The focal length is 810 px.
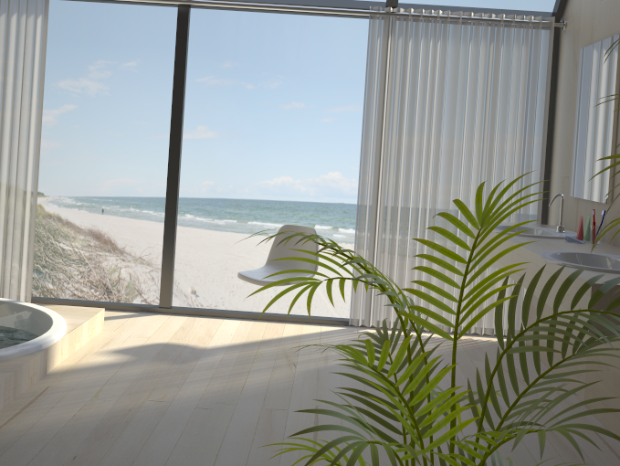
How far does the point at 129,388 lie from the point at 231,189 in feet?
39.0

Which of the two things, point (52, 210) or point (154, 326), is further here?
point (52, 210)

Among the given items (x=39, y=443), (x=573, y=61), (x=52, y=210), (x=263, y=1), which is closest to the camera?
(x=39, y=443)

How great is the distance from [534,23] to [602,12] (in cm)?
74

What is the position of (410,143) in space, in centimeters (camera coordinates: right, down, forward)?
(65, -57, 519)

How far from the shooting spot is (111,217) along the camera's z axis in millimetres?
15215

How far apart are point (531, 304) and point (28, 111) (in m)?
3.47

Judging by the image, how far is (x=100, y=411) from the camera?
3.51 m

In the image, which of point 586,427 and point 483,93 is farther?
point 483,93

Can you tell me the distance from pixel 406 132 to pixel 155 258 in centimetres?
1098

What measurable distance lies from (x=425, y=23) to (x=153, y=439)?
3.17m

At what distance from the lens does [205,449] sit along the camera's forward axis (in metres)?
3.17

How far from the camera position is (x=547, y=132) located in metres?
5.25

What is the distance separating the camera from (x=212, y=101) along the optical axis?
15.4m

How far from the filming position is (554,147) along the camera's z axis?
205 inches

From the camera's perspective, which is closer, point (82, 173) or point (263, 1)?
point (263, 1)

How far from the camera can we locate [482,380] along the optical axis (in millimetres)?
4355

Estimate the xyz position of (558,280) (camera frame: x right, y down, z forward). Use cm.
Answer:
(96, 18, 315)

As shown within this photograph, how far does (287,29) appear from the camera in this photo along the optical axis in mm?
15321

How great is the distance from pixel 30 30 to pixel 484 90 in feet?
9.77

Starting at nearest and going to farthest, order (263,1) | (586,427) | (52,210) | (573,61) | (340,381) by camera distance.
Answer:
(586,427) < (340,381) < (573,61) < (263,1) < (52,210)

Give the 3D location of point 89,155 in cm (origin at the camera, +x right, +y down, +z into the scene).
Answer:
(-409, -143, 1493)

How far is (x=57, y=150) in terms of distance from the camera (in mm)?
14674
